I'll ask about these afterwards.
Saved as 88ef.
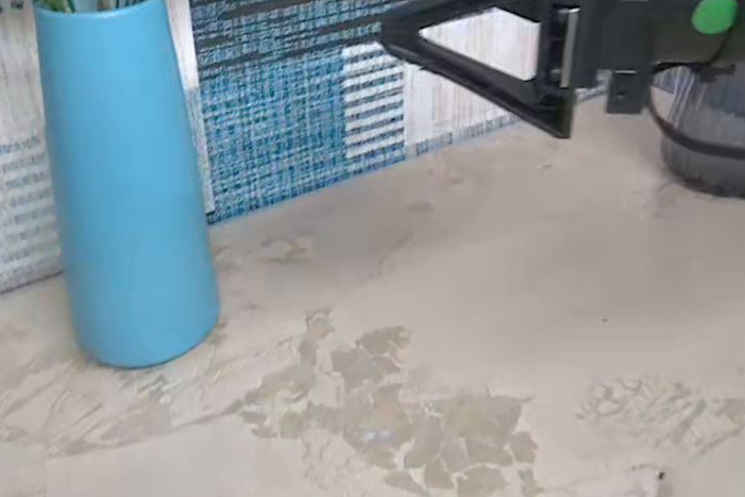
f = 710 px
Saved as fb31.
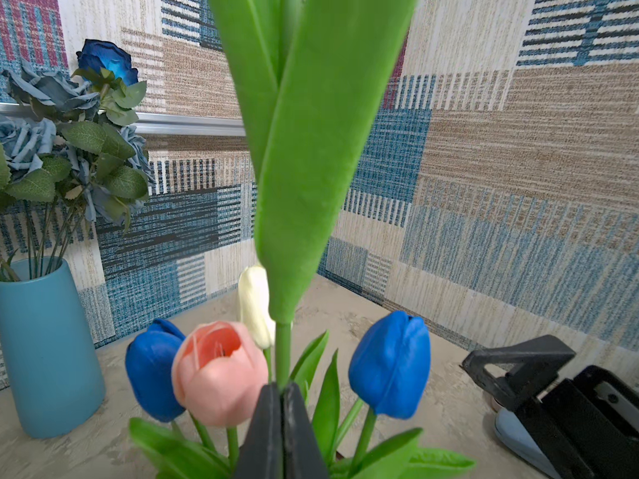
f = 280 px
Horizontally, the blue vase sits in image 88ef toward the left.
